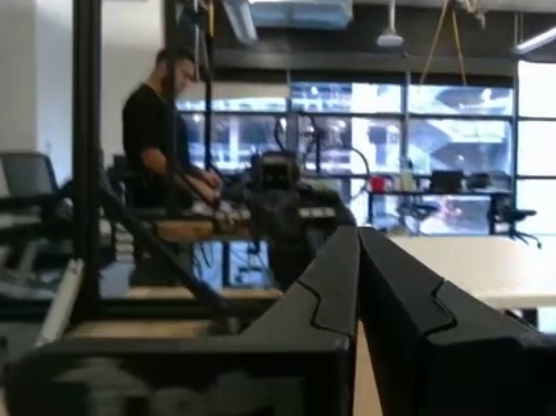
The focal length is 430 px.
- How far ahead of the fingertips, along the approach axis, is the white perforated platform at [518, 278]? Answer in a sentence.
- The approach-axis offset between the TCP and the white perforated platform at [518, 278] is 12.4 inches.
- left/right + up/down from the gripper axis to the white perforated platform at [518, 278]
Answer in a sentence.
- To point right at the white perforated platform at [518, 278], I need to shift 8.2 inches right and 8.8 inches down.
